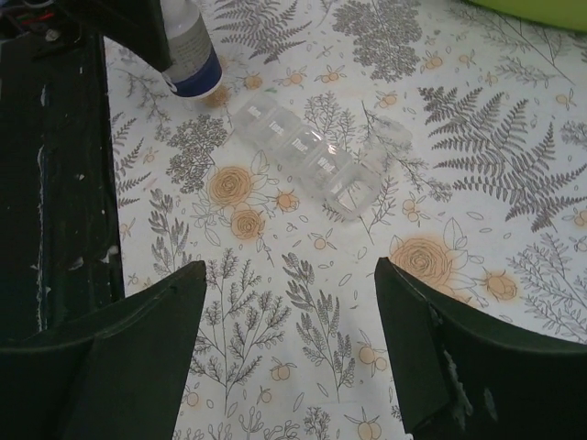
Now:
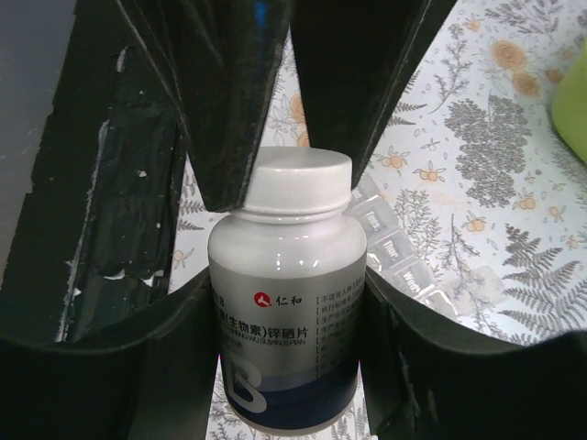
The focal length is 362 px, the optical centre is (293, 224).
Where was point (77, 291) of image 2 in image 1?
[48, 289]
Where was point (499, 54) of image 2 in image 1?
out of view
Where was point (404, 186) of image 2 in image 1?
[309, 95]
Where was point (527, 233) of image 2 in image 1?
[442, 87]
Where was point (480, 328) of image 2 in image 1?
[419, 188]
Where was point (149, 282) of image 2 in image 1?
[106, 260]
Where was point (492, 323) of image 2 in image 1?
[430, 178]
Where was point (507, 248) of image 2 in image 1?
[426, 108]
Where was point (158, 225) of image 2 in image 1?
[103, 212]
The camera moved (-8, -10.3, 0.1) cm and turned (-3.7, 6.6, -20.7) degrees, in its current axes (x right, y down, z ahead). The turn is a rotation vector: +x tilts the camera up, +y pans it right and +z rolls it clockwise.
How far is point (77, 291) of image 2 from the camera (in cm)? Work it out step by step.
Same point in image 1: (48, 289)
Lens distortion: small
Corrected for the turn = (48, 289) rotated by (3.7, -6.6, 20.7) degrees = (-21, 164)
Disparity in y = 164 - 291 = -127 px
Pixels from centre = 164 - 224 = -60 px
Depth = (focal length * move down - pixels from centre * move ahead) / disparity = (362 * (-10.3) - (-60) * 0.1) / (-127) = (-3728.6 - (-6)) / (-127) = -3722.6 / (-127) = 29.3 cm
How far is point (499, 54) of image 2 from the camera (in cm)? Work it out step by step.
Same point in image 1: out of view, so can't triangulate
Depth by eye ≈ 39.5 cm
